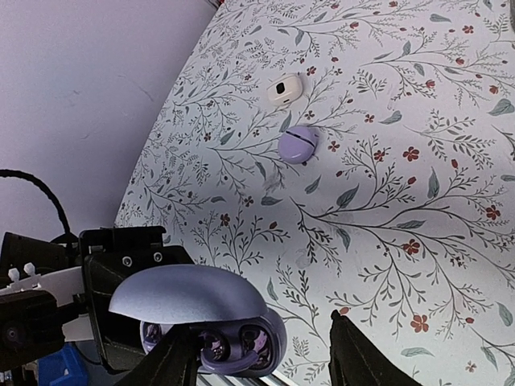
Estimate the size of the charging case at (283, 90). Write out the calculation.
Real span ≈ 5.3 cm
Endpoints: (268, 99), (301, 81)
Apparent span = √((301 − 268)² + (99 − 81)²) = 38 px
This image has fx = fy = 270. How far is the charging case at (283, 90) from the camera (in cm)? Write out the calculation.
Distance = focal length × real span / apparent span = 270 × 5.3 / 38 = 37.7 cm
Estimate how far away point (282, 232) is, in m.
0.32
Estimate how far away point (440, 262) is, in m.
0.21
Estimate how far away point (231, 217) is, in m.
0.38
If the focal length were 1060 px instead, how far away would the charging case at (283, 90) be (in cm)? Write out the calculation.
Distance = focal length × real span / apparent span = 1060 × 5.3 / 38 = 147.8 cm
